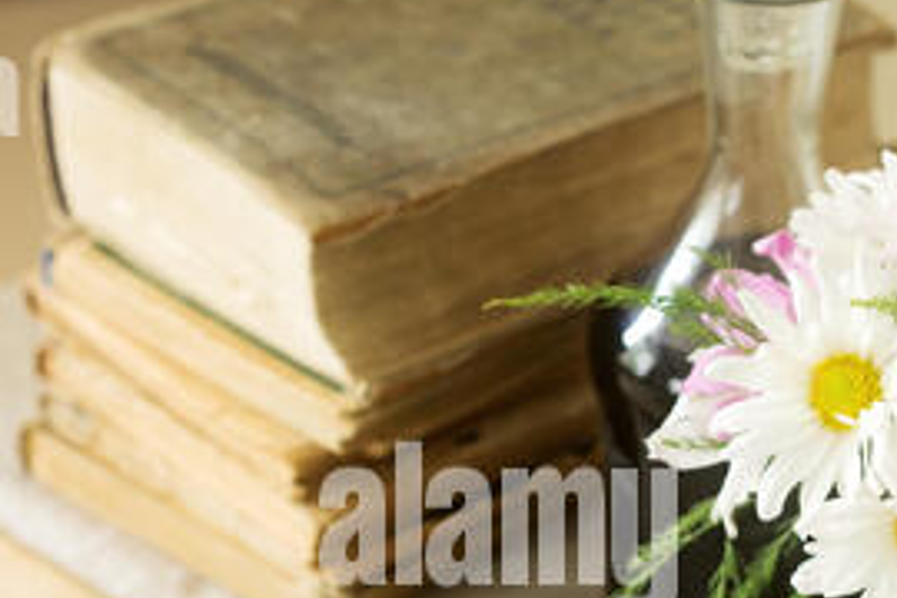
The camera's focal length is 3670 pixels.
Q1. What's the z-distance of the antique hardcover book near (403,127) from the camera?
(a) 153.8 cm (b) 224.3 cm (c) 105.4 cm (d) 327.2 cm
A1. (c) 105.4 cm

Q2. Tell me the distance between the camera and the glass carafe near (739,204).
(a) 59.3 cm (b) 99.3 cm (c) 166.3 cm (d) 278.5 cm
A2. (b) 99.3 cm

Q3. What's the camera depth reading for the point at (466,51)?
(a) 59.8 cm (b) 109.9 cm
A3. (b) 109.9 cm

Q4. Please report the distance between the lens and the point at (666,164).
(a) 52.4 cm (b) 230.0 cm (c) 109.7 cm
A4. (c) 109.7 cm

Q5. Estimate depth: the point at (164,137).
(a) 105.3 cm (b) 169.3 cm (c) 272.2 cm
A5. (a) 105.3 cm

